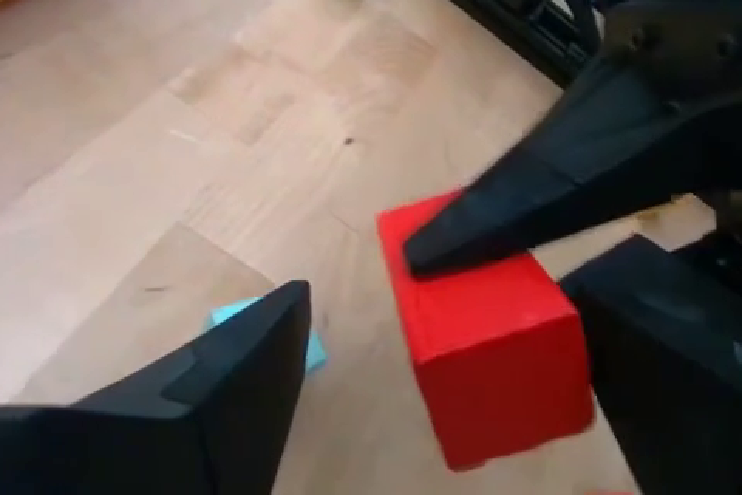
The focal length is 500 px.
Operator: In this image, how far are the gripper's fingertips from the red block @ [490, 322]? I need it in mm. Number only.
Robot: 25
